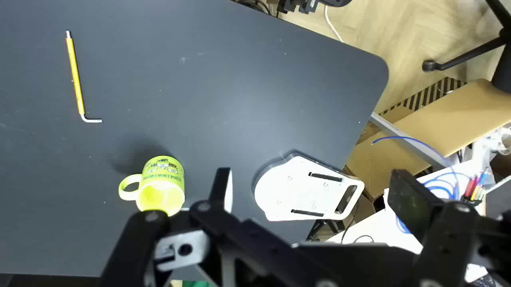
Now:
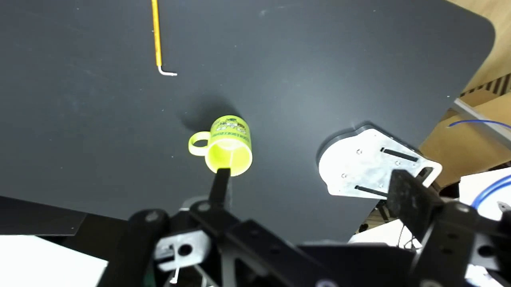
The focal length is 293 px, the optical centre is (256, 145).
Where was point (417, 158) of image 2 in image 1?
[342, 179]
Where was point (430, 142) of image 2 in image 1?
[361, 157]
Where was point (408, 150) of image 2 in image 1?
[332, 172]
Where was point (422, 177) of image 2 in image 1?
[350, 195]
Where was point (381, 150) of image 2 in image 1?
[309, 174]
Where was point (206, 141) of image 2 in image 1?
[137, 184]
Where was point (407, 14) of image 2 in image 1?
[313, 56]
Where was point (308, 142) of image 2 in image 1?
[242, 174]
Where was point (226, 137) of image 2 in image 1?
[156, 179]
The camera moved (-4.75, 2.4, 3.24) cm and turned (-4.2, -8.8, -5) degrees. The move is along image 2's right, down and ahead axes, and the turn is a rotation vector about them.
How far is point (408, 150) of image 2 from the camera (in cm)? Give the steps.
Same point in image 1: (332, 172)
Lens distortion: small
With the camera's turn undone = (332, 172) rotated by (4.2, 8.8, 5) degrees = (380, 160)
Disparity in x = 380 − 408 = -28 px
Pixels from centre = 380 − 256 = 124 px
Depth = (focal length × move right − pixels from centre × move ahead) ÷ disparity = (293 × (-4.75) − 124 × 3.24) ÷ (-28) = (-1391.75 − 401.76) ÷ (-28) = -1793.51 ÷ (-28) = 64.1 cm
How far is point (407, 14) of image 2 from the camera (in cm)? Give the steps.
Same point in image 1: (313, 56)
Lens distortion: small
With the camera's turn undone = (313, 56) rotated by (4.2, 8.8, 5) degrees = (373, 35)
Disparity in x = 373 − 407 = -34 px
Pixels from centre = 373 − 256 = 117 px
Depth = (focal length × move right − pixels from centre × move ahead) ÷ disparity = (293 × (-4.75) − 117 × 3.24) ÷ (-34) = (-1391.75 − 379.08) ÷ (-34) = -1770.83 ÷ (-34) = 52.1 cm
